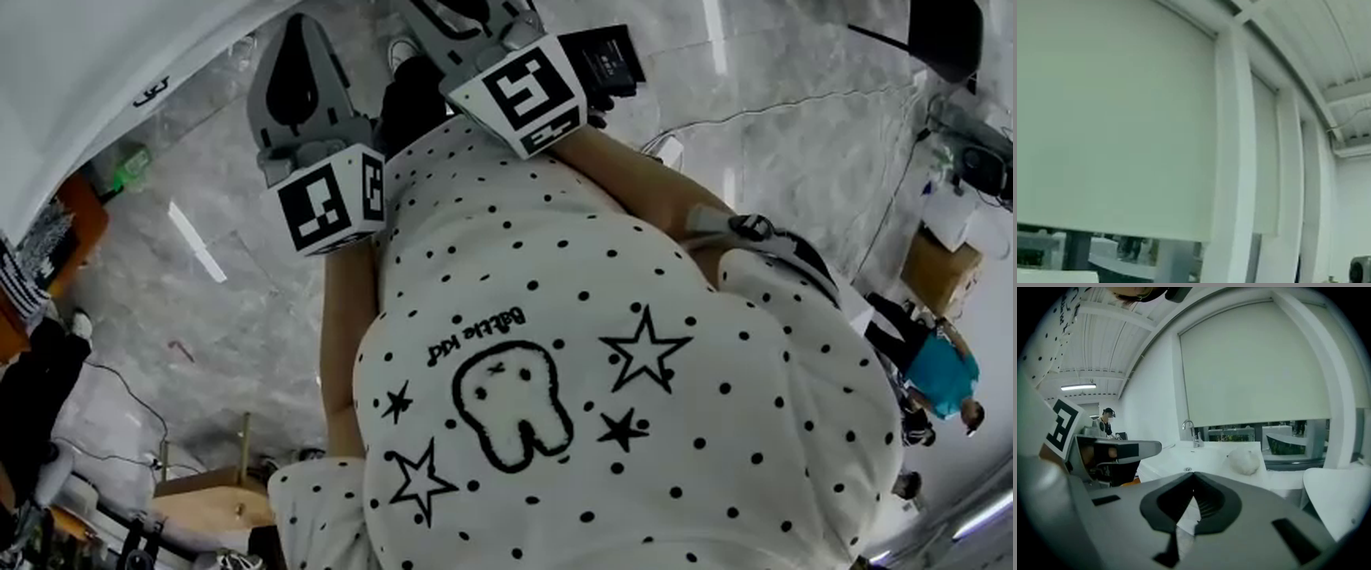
Is pixel 1182,182 or pixel 1083,119 the nearer one? Answer: The nearer one is pixel 1083,119.
Is pixel 1210,62 or pixel 1143,104 the nearer one? Answer: The nearer one is pixel 1143,104.
Is pixel 1171,88 or pixel 1087,114 the nearer one? Answer: The nearer one is pixel 1087,114.
From the camera, how far is pixel 1244,107, in m? Answer: Roughly 1.490 meters.
Distance from pixel 1083,119 to pixel 1210,62, in m? Answer: Around 1.092 meters, point to point.
